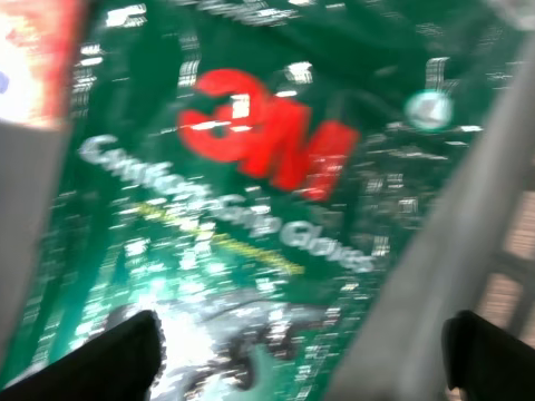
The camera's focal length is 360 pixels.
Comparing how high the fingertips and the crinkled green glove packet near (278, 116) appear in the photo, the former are lower.
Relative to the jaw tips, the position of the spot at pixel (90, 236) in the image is higher.
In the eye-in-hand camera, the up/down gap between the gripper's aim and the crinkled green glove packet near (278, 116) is 4 cm up.
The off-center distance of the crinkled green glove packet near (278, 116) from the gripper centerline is 1 cm left.
